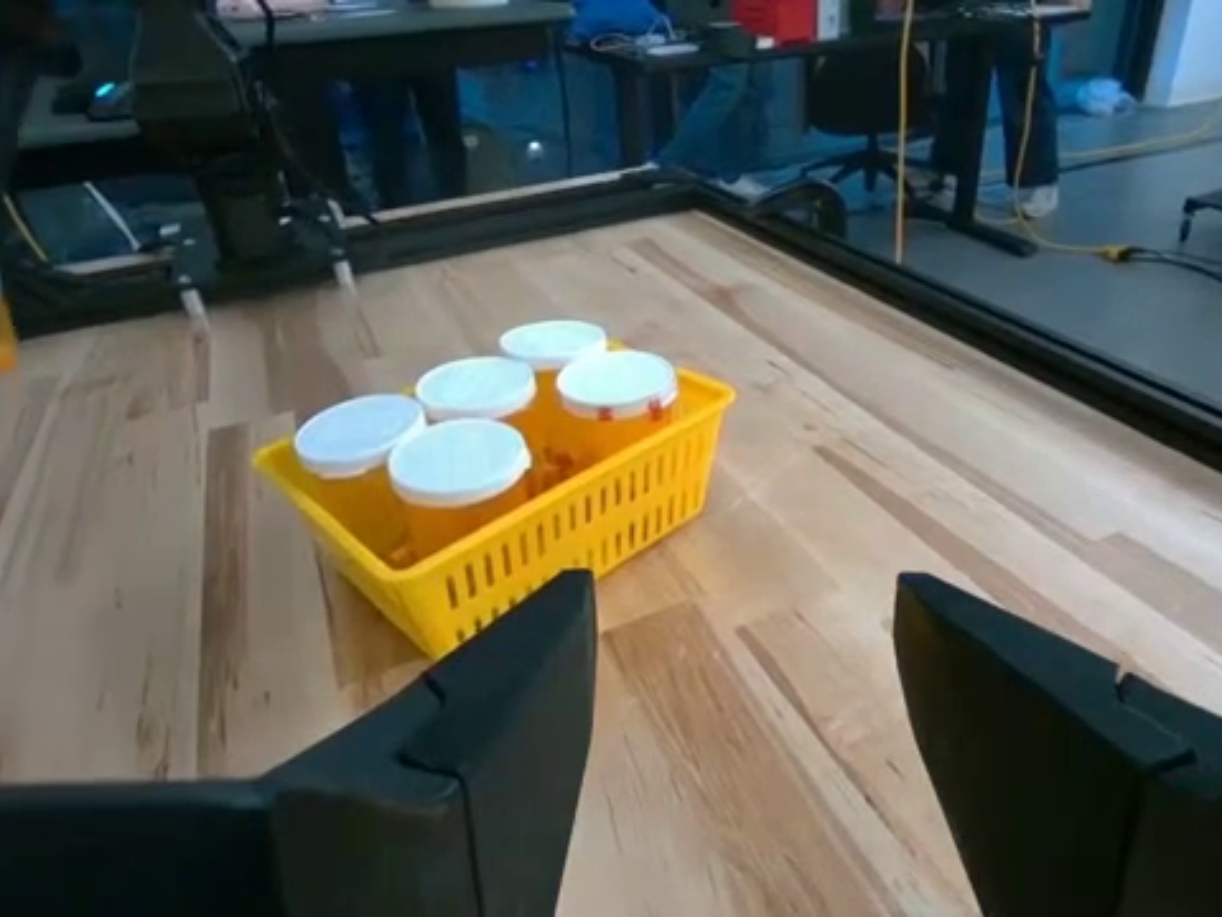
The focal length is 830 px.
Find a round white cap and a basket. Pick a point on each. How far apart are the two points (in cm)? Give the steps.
Round white cap: pixel (479, 385), depth ≈ 31.0 cm
Basket: pixel (627, 500), depth ≈ 30.3 cm
Difference in the image plane ≈ 7.0 cm
Depth difference = 31.0 − 30.3 = 0.7 cm
Total distance = √(difference in the image plane² + depth difference²) = √(7.0² + 0.7²) = 7.0 cm
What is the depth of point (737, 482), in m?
0.37
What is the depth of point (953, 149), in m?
3.20
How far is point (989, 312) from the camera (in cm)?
48.6
